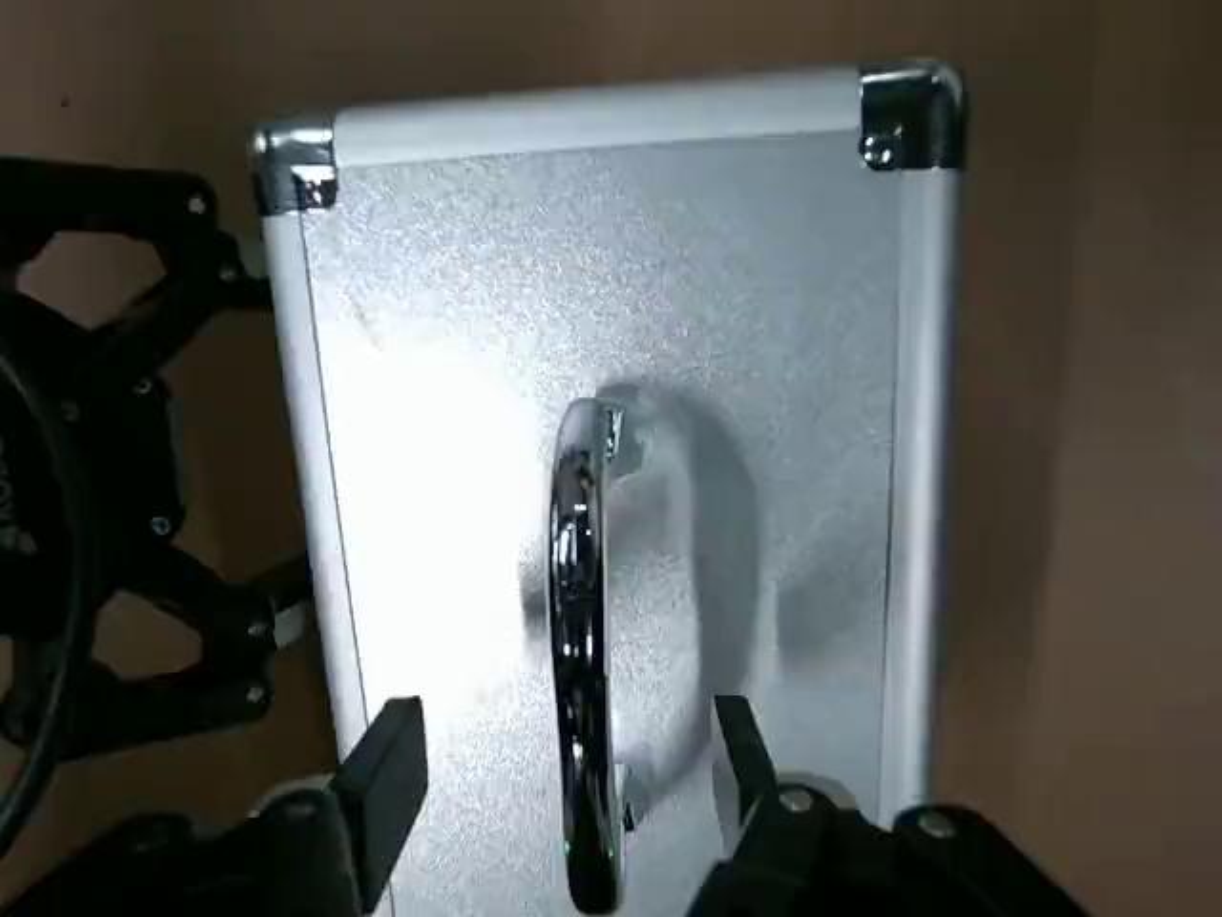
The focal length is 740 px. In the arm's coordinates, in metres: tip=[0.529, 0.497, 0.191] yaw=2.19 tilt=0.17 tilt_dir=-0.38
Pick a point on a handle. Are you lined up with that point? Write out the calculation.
Handle: pixel (583, 553)
Where the gripper would land: (573, 720)
Error right in the picture ≈ 0.004 m
Error up in the picture ≈ 0.040 m
Picture right, in the arm's axes = (cos(yaw), sin(yaw)) = (cos(2.19), sin(2.19)) = (-0.580, 0.814)
Picture up, in the arm's axes = (-sin(yaw), cos(yaw)) = (-0.814, -0.580)
Move = error right · picture right + error up · picture up = 0.004 · (-0.580, 0.814) + 0.040 · (-0.814, -0.580) = (-0.035, -0.020) m
New position = tip + move = (0.529, 0.497) + (-0.035, -0.020) = (0.494, 0.477) m
Length of the move = √((-0.035)² + (-0.020)²) = 0.040 m
Lined up (within 0.02 m)? 0.040 ≥ 0.02, so no
